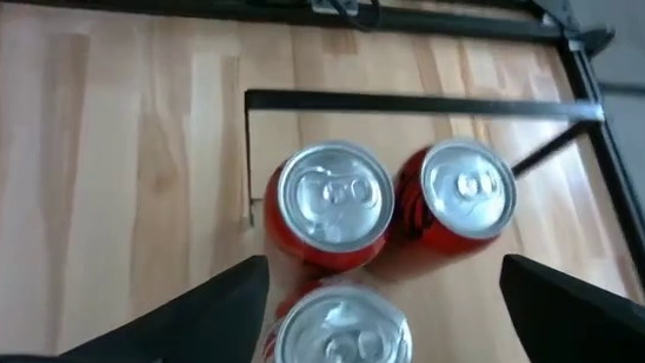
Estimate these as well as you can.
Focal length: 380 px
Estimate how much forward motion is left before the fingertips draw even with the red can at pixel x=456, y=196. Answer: approximately 0.085 m
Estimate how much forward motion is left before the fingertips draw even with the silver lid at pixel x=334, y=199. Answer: approximately 0.067 m
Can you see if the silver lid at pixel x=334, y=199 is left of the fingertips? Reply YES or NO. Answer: YES
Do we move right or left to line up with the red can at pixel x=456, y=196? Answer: right
